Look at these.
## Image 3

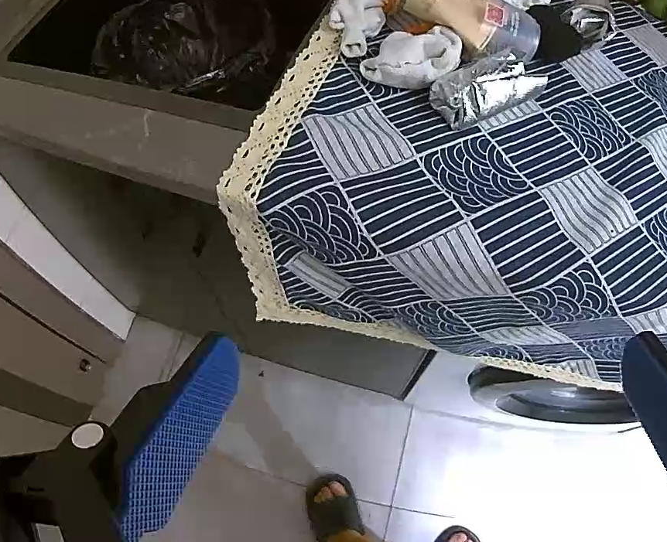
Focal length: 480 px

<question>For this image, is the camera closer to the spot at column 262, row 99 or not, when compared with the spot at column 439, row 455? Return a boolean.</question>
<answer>True</answer>
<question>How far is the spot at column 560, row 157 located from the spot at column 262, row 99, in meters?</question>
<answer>0.36 m</answer>
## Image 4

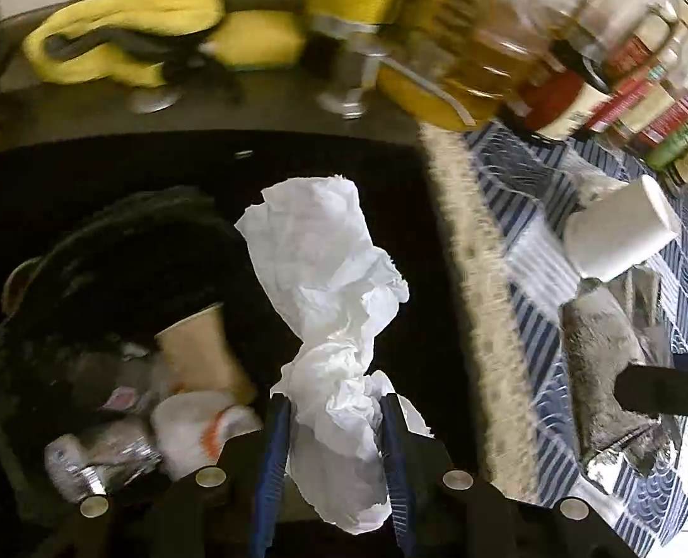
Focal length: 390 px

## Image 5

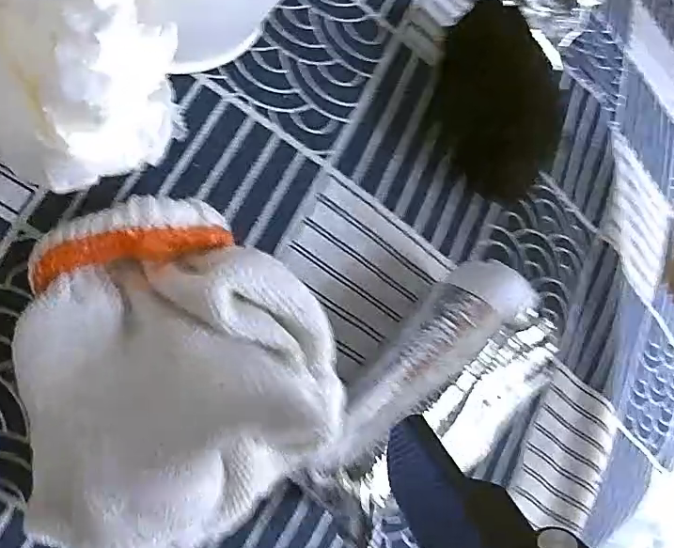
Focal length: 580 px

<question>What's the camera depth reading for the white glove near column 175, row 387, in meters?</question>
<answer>0.13 m</answer>
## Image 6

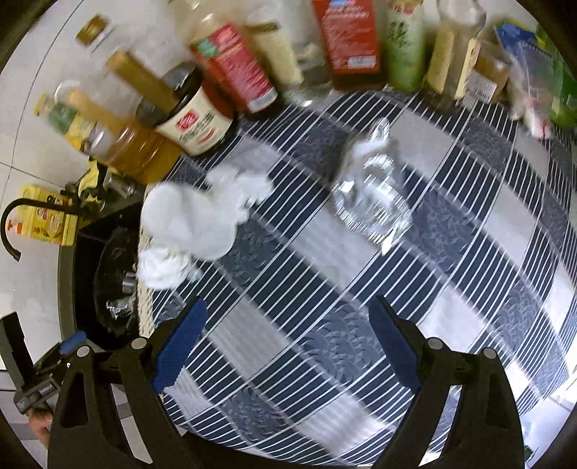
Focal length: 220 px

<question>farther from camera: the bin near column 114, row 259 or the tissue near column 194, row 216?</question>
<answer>The bin</answer>
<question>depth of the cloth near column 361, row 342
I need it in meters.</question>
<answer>0.19 m</answer>
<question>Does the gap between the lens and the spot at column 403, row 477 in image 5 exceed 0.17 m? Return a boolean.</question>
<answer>False</answer>
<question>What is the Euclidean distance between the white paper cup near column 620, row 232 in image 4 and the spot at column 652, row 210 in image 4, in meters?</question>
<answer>0.03 m</answer>
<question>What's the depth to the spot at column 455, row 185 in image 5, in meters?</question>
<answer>0.24 m</answer>
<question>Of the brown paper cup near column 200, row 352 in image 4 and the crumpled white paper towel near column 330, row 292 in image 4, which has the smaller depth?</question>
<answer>The crumpled white paper towel</answer>
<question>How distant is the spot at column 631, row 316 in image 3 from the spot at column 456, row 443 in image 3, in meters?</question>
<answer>0.86 m</answer>
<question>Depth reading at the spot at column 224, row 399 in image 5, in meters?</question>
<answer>0.13 m</answer>
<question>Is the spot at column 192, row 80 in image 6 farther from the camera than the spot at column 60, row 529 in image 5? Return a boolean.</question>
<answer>True</answer>
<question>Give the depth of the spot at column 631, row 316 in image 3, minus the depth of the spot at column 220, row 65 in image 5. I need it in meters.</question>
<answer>0.16 m</answer>
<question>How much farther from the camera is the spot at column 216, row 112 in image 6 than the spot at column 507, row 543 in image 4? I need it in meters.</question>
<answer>0.18 m</answer>
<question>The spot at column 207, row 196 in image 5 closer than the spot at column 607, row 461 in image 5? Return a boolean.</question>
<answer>True</answer>
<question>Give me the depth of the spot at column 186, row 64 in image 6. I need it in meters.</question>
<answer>0.19 m</answer>
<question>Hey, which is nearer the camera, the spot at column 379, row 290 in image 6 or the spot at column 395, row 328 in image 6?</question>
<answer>The spot at column 395, row 328 in image 6</answer>
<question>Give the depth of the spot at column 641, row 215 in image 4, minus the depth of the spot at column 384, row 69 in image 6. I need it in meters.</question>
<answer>0.03 m</answer>
